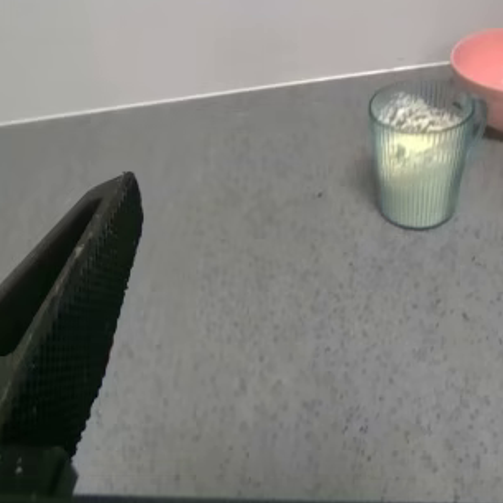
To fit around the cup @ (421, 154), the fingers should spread 77 millimetres.
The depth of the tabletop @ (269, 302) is 436 millimetres.
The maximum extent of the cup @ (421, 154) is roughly 129 millimetres.
